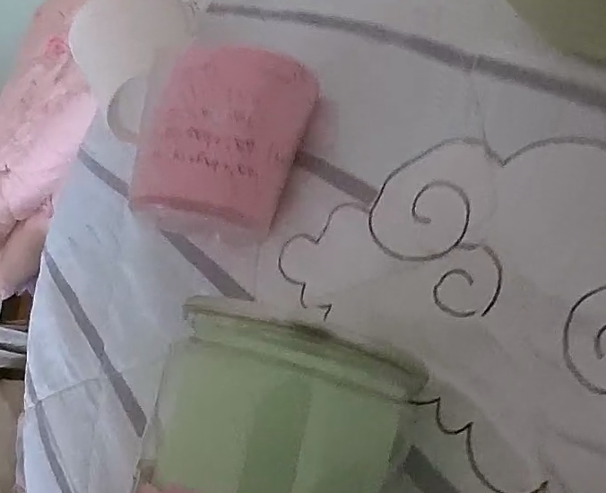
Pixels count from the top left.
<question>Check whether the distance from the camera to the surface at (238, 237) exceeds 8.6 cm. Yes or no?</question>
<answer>yes</answer>
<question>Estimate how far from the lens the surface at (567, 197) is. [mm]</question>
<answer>about 148 mm</answer>
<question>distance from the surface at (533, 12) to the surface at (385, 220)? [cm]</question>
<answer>about 8.8 cm</answer>
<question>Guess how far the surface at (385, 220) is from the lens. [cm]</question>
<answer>about 18.4 cm</answer>
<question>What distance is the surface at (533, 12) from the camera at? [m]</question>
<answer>about 0.158 m</answer>
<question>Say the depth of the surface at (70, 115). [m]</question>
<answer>about 0.853 m</answer>
